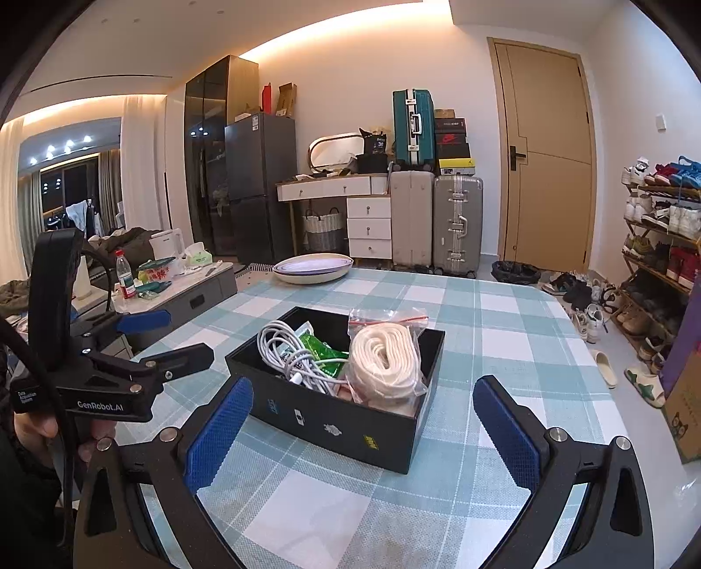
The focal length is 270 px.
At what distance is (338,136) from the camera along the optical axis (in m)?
2.078

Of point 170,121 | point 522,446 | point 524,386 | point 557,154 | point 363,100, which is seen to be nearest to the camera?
point 522,446

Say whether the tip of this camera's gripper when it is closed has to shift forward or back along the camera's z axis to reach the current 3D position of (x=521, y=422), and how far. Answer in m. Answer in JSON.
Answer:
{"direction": "back", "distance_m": 0.060}

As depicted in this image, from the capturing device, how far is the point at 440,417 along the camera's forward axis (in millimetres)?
244

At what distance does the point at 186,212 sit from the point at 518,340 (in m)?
3.445

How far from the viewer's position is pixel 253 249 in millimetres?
2369

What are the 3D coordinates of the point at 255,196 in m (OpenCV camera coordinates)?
(-0.967, -0.951, 2.122)

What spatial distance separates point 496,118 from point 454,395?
7.643 feet

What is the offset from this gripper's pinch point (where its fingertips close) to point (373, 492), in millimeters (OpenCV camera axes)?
(6, 112, 44)

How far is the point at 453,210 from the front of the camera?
1.675 metres

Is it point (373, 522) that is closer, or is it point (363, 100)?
point (373, 522)

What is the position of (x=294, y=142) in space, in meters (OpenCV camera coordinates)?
(-0.688, -1.586, 2.249)

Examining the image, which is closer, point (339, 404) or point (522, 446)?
point (522, 446)

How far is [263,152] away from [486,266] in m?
2.128

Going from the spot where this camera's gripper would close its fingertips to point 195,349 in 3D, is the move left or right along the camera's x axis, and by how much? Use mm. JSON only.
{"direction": "left", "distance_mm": 112}

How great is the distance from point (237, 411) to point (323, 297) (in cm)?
44.8

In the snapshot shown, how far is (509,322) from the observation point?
407 mm

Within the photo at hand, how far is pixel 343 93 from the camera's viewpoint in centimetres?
192.0

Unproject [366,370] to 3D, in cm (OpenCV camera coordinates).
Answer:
(0.2, 4.9, 19.2)

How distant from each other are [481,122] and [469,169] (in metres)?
0.591

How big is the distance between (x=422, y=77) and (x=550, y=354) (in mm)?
2414

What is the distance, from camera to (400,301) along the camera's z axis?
1.640ft

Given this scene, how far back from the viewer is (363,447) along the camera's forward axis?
190 millimetres

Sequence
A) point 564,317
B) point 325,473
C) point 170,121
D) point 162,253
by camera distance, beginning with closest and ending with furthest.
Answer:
point 325,473 → point 564,317 → point 162,253 → point 170,121

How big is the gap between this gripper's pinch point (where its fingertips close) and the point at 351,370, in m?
0.076

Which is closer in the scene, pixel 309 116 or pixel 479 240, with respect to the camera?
pixel 479 240

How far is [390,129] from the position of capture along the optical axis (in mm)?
1740
